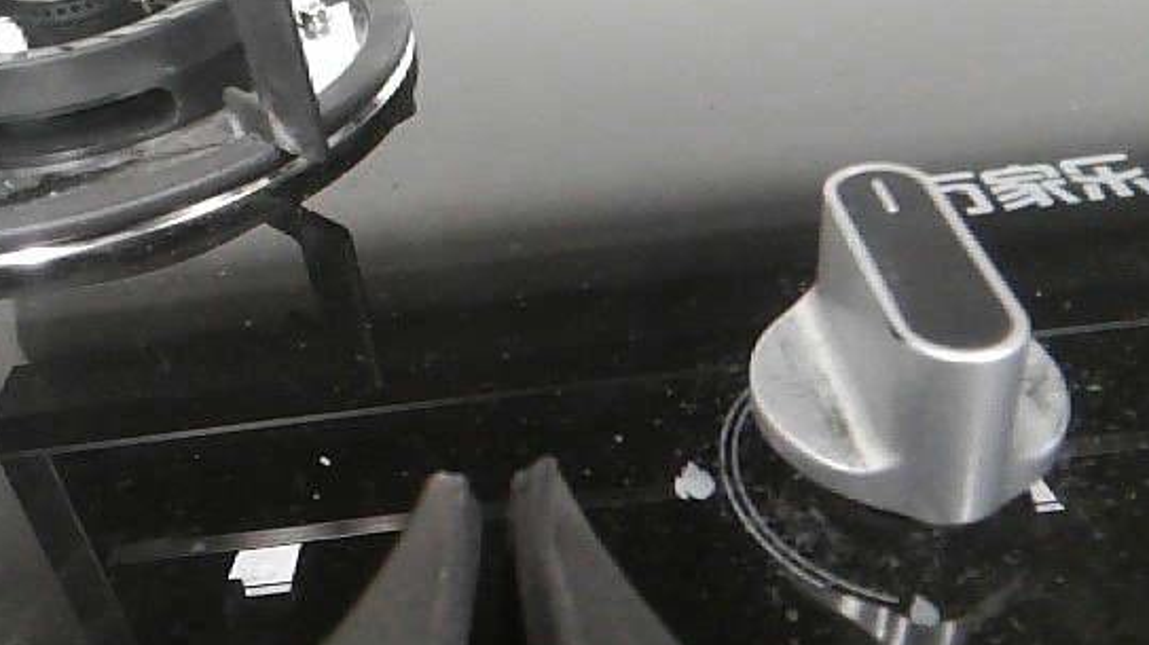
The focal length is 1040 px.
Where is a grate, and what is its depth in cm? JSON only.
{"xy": [274, 47], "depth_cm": 23.7}
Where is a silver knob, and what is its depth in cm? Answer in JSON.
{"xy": [915, 349], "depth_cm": 12.6}
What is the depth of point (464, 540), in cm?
9.5
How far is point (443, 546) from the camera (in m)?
0.093
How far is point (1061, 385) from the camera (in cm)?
14.8
